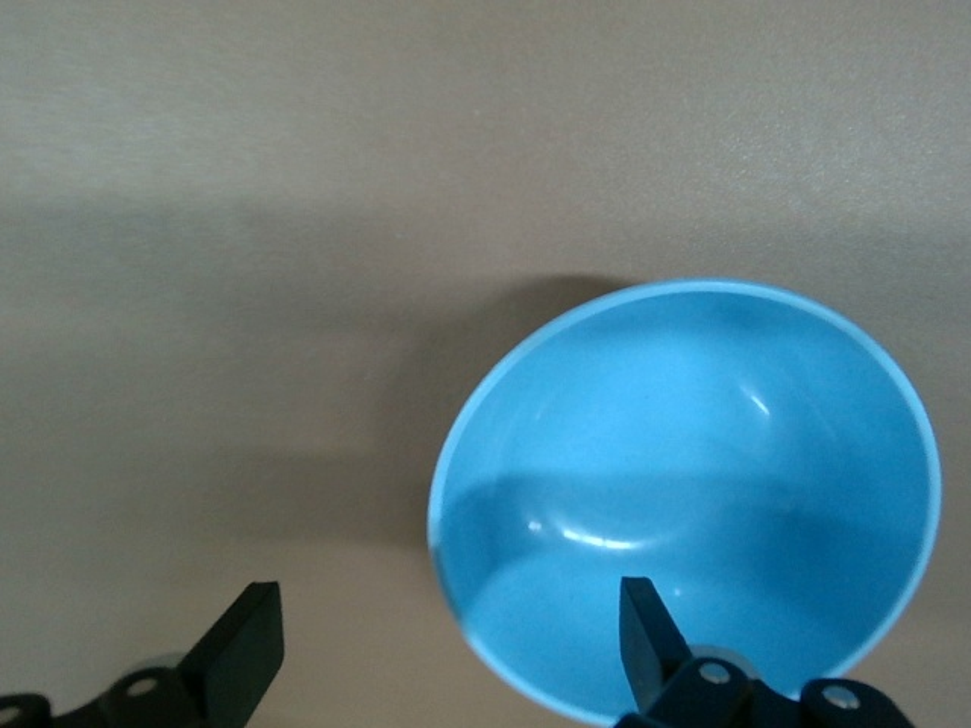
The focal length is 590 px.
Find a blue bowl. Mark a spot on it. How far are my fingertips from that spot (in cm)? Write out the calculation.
Where the fingertips would meet: at (453, 592), depth ≈ 16.4 cm
Blue bowl: at (683, 501), depth ≈ 20.7 cm
Forward = object depth - fingertip depth = 20.7 - 16.4 = 4.3 cm
Right of the fingertips ≈ 7.9 cm
Down from the fingertips ≈ -1.6 cm
Distance = √(forward² + right² + down²) = √(4.3² + 7.9² + (-1.6)²) = 9.1 cm
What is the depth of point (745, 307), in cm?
16.7
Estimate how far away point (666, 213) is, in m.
0.19
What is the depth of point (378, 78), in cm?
18.2
